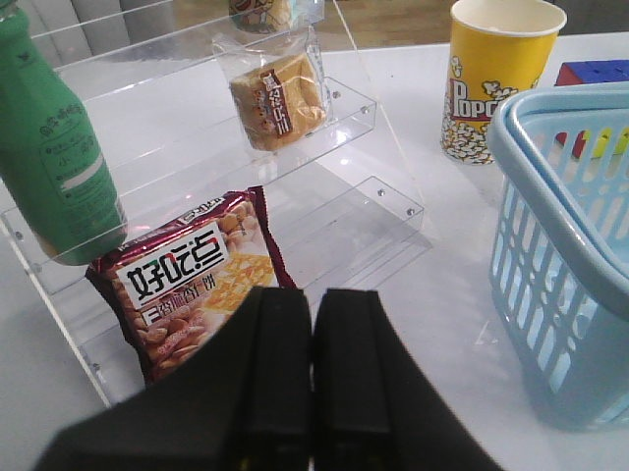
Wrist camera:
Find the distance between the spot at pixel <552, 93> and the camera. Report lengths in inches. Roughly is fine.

15

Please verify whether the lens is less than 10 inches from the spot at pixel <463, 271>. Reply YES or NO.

NO

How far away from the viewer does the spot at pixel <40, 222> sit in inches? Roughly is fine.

13

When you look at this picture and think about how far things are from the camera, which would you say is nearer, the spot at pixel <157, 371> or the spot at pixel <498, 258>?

spot at pixel <157, 371>

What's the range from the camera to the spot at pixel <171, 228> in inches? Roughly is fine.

15

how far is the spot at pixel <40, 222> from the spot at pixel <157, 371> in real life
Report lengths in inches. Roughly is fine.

6

